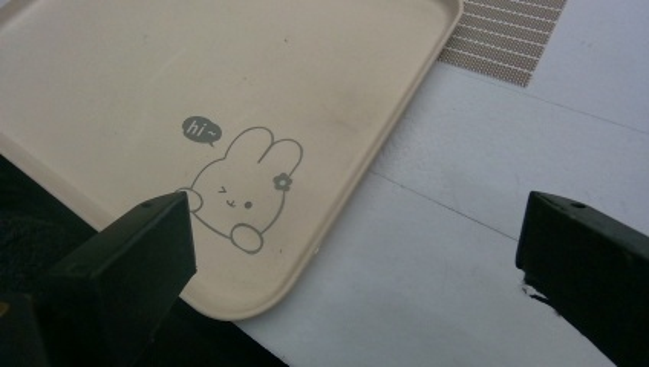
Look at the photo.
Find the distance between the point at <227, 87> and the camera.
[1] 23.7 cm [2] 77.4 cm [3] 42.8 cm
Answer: 1
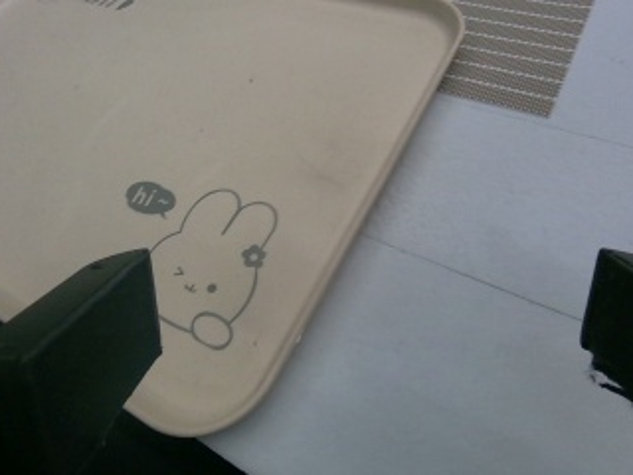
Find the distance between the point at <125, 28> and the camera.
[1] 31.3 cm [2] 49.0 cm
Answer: 1
